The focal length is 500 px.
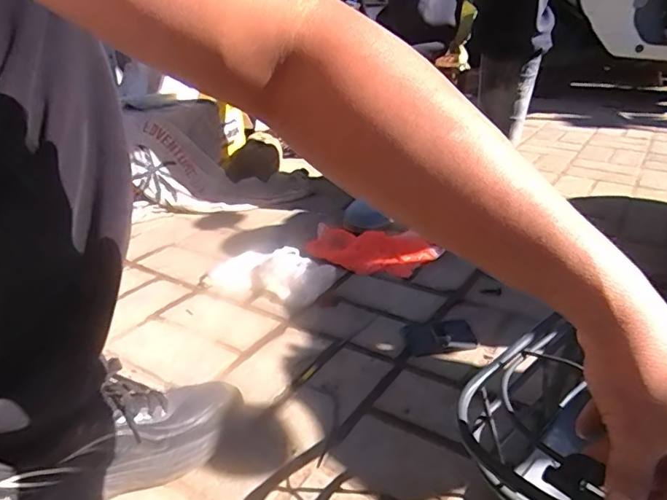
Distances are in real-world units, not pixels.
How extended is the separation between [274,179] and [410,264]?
56.5 centimetres

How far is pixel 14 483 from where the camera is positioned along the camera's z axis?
45.5 cm

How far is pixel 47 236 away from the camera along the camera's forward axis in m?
0.441

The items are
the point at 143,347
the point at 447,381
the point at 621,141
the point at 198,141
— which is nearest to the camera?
the point at 447,381

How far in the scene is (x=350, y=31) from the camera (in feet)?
0.841

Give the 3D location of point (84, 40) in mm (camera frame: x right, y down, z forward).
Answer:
(-189, -161, 397)

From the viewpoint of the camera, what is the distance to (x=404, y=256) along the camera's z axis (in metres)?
0.933

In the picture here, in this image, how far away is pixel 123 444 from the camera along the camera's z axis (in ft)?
1.650

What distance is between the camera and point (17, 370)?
427 mm

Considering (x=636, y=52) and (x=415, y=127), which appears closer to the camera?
(x=415, y=127)

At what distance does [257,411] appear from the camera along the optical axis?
61.6 centimetres

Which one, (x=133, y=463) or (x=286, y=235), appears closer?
(x=133, y=463)

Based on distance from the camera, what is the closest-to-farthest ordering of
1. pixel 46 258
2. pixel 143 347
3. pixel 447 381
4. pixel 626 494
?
pixel 626 494
pixel 46 258
pixel 447 381
pixel 143 347

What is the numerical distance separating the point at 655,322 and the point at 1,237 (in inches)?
18.88

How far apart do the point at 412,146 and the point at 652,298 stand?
5.71 inches

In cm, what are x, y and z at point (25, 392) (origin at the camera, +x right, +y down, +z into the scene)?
(-24.8, 11.5, 42.4)

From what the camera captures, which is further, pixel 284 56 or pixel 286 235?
pixel 286 235

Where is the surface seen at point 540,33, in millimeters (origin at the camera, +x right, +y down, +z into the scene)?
(435, -456, 1011)

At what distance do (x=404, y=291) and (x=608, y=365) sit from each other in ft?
1.996

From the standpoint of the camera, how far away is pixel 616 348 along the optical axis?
0.780 ft

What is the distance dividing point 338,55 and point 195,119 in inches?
43.94

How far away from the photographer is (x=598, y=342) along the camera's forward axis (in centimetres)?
24.5

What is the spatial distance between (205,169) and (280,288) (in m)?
0.504
